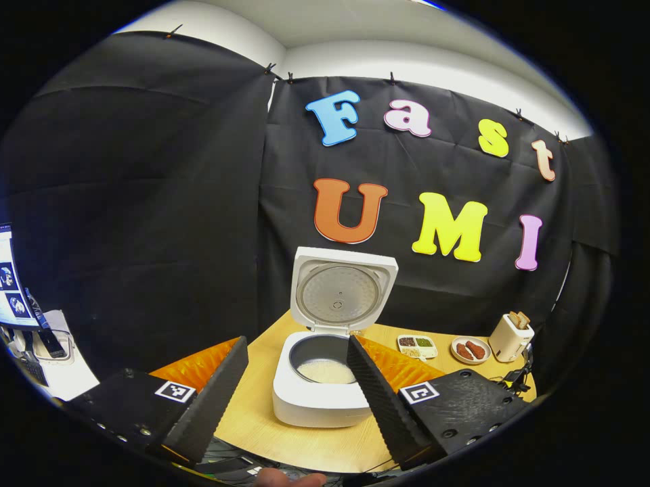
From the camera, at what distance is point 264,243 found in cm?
97.8

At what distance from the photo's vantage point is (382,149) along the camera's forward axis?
2.732ft

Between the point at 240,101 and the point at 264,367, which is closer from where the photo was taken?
the point at 264,367

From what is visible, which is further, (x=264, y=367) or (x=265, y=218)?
(x=265, y=218)

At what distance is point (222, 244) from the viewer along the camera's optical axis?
2.543 ft

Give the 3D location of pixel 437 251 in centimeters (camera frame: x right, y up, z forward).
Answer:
(48.3, -3.9, 83.6)

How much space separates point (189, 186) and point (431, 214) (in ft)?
3.070

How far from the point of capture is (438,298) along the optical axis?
84.1cm

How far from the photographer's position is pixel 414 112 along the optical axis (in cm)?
75.6

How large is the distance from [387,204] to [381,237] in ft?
0.525

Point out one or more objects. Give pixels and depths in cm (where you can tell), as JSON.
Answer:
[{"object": "rice cooker", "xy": [323, 389], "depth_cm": 27.2}, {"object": "counter", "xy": [253, 419]}]

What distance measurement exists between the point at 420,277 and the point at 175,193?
3.283 ft

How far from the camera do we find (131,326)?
0.440 m

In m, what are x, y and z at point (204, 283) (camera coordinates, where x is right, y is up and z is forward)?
(-0.455, -0.171, 0.716)

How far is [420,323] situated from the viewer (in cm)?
86.5

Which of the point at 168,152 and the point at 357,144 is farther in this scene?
the point at 357,144

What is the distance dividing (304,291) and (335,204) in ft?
1.792

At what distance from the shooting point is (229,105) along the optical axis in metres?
0.639
